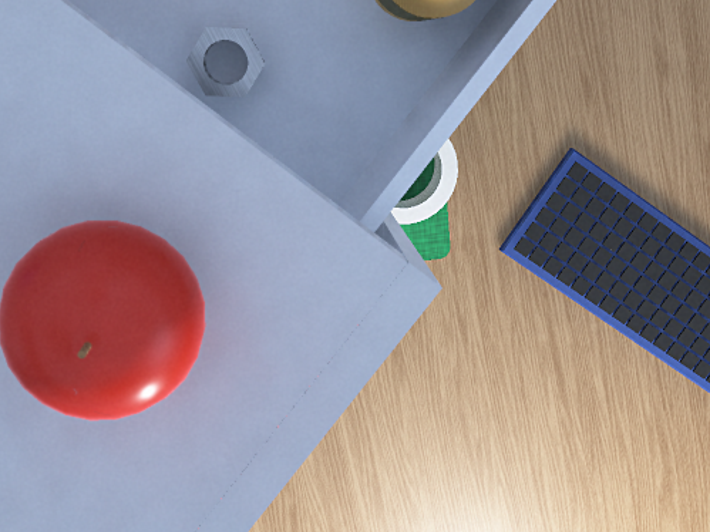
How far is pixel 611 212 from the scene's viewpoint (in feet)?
3.463

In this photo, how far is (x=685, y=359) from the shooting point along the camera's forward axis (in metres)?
1.096

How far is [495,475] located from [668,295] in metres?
0.274

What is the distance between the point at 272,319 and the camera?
401mm

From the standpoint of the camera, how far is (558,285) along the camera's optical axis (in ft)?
3.515

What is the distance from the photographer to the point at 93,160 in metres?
0.383

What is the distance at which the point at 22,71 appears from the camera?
374 mm

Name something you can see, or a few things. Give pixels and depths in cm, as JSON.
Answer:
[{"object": "nut", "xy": [202, 71], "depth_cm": 48.3}, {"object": "keyboard", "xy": [685, 303], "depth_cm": 108.6}]

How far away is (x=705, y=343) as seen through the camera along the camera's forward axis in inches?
43.09

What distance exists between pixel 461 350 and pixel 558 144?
0.795 ft

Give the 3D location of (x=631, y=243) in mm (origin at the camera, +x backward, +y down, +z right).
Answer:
(-1068, -23, 293)

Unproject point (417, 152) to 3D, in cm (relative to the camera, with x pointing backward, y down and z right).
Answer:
(-43.1, -4.8, 2.7)

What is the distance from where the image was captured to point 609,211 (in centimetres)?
105.5
